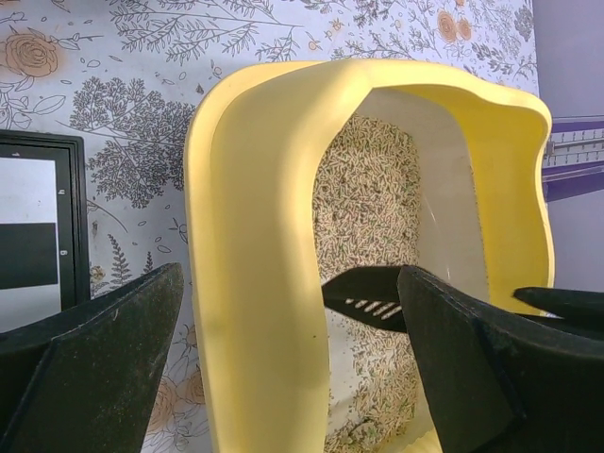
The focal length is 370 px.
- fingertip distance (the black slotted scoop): 105 mm
